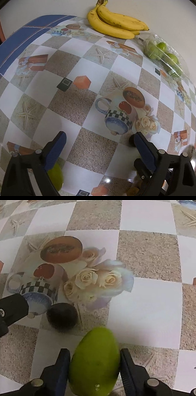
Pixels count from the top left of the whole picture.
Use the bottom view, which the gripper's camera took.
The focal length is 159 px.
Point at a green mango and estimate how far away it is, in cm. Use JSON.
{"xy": [93, 367], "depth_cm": 9.9}
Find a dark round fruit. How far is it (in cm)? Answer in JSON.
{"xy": [62, 315], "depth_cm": 13.0}
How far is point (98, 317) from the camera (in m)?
0.143
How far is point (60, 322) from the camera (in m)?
0.132
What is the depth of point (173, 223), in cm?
15.0
